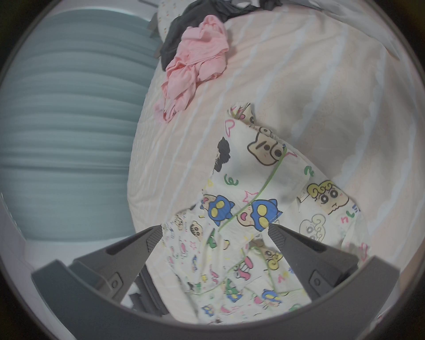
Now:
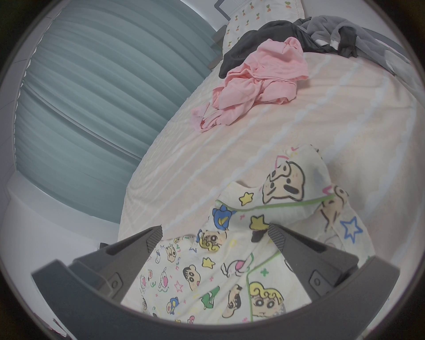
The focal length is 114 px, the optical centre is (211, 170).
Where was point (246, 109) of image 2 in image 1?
[192, 92]
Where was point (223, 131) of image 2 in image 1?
[182, 116]
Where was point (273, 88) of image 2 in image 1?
[204, 68]
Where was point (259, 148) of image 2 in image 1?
[208, 120]
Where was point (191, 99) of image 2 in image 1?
[150, 95]
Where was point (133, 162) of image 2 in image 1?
[122, 173]
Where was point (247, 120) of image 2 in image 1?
[196, 100]
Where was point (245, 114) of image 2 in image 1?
[194, 96]
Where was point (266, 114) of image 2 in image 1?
[207, 90]
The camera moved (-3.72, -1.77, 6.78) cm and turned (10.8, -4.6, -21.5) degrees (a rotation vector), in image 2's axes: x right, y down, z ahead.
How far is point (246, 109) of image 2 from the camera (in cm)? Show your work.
Same point in image 1: (192, 92)
Lens distortion: too large to triangulate
Depth by eye ≈ 23.3 cm
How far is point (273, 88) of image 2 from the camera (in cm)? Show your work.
Same point in image 1: (204, 68)
Lens distortion: too large to triangulate
Depth by eye ≈ 17.1 cm
